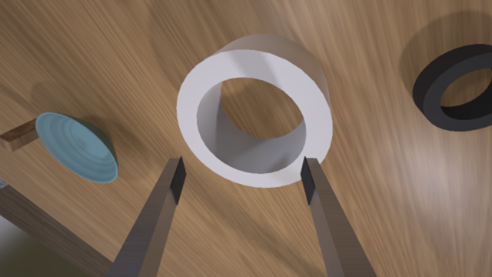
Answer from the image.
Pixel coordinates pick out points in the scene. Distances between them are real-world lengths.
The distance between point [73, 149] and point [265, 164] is 0.27 m.
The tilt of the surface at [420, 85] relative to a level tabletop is 90°.
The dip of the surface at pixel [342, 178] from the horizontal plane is 0°.
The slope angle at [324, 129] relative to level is 0°.
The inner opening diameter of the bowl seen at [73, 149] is 0.10 m.
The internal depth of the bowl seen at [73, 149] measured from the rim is 0.02 m.
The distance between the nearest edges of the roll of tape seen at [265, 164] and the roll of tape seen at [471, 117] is 0.05 m.
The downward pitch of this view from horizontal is 52°.
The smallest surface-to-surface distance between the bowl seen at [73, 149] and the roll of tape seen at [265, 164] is 0.12 m.
